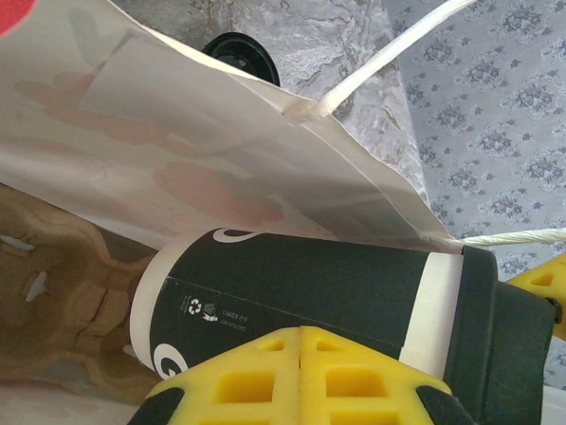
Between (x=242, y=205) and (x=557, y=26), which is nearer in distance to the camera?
(x=242, y=205)

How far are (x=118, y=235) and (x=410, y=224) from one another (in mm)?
209

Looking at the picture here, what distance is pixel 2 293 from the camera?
0.256 metres

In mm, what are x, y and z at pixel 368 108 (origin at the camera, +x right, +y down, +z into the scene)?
(126, -153, 543)

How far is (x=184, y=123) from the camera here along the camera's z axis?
10.7 centimetres

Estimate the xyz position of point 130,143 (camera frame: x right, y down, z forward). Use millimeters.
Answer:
(-54, -24, 132)

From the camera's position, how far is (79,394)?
0.809 ft

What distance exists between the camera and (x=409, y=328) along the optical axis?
89mm

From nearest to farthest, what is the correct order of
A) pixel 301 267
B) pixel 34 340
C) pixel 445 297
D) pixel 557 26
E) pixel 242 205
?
pixel 445 297, pixel 301 267, pixel 242 205, pixel 34 340, pixel 557 26

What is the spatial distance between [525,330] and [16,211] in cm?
26.4

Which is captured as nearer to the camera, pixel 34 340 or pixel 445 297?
pixel 445 297

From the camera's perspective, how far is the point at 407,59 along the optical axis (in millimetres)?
675

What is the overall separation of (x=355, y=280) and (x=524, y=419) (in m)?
0.048

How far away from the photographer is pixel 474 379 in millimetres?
78

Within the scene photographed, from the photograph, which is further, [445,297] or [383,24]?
[383,24]

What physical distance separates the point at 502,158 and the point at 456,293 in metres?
0.621

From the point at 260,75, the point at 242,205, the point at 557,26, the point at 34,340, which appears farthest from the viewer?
the point at 557,26

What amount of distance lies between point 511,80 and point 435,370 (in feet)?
2.068

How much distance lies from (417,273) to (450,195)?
0.658 m

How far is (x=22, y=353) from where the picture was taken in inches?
9.14

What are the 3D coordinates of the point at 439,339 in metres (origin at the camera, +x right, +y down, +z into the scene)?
(0.036, 0.029, 0.086)

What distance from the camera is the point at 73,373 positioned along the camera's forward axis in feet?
0.833

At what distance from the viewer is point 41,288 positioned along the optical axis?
27.0 cm
